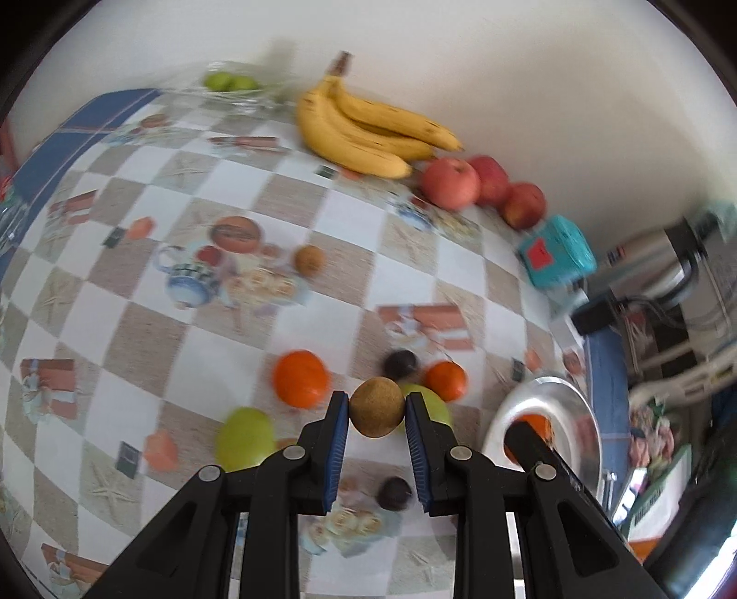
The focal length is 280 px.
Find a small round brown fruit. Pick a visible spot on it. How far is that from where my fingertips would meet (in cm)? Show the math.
Where the fingertips would meet: pixel (372, 398), depth ≈ 13.1 cm
Small round brown fruit: pixel (377, 402), depth ≈ 11.5 cm
Forward = object depth − fingertip depth = 11.5 − 13.1 = -1.6 cm
Right of the fingertips ≈ 0.2 cm
Down from the fingertips ≈ -0.2 cm
Total distance = √(forward² + right² + down²) = √((-1.6)² + 0.2² + (-0.2)²) = 1.6 cm
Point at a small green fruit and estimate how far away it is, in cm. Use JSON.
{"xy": [244, 442], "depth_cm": 14.4}
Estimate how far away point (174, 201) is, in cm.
21.2
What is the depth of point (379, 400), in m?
0.115
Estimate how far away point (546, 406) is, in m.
0.276
